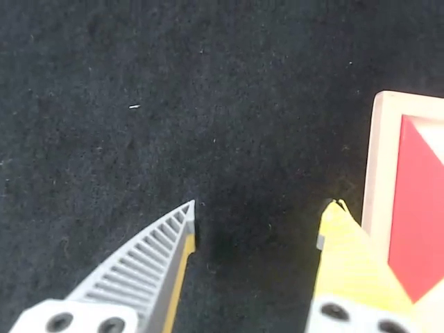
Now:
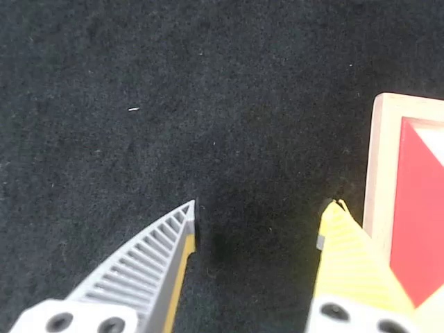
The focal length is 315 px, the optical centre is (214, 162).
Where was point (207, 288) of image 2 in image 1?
[207, 284]
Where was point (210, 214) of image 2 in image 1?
[210, 210]
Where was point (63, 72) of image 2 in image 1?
[64, 69]
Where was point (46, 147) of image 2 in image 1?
[48, 144]
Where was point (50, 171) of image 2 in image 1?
[51, 168]
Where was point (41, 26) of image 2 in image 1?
[42, 24]
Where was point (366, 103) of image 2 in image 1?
[366, 101]
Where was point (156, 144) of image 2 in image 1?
[157, 141]
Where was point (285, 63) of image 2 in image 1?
[285, 60]
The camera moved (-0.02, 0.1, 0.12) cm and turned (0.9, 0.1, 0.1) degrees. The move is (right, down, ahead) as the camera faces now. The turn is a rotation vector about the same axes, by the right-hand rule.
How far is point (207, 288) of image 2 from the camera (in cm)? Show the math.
In image 1: (207, 284)
Lens distortion: small
Corrected for the turn = (207, 284) rotated by (-0.9, -0.1, -0.1) degrees = (207, 290)
Disparity in y = 290 - 288 = 2 px, too small to triangulate
Depth: about 14.2 cm
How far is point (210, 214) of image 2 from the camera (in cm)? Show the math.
In image 1: (210, 210)
Lens distortion: small
Corrected for the turn = (210, 210) rotated by (-0.9, -0.1, -0.1) degrees = (210, 215)
Disparity in y = 215 - 214 = 1 px, too small to triangulate
Depth: about 14.5 cm
